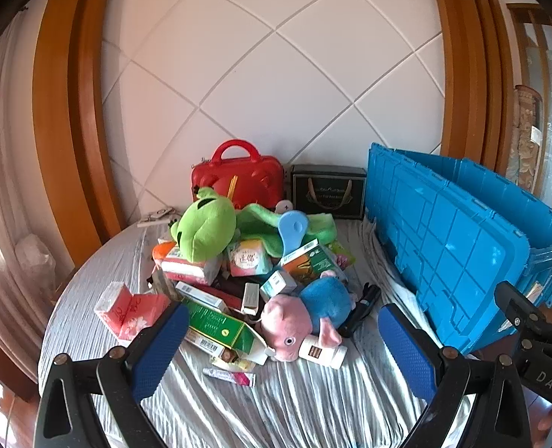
Prompt: Would you say the surface at (347, 64) sits under 100 cm away from the camera? (yes/no)
Response: yes

Prompt: The surface at (371, 385) closer than the surface at (276, 133)? (yes/no)
Response: yes

Prompt: Between the surface at (331, 60) and the surface at (309, 324), what's closest to the camera?
Response: The surface at (309, 324), I think.

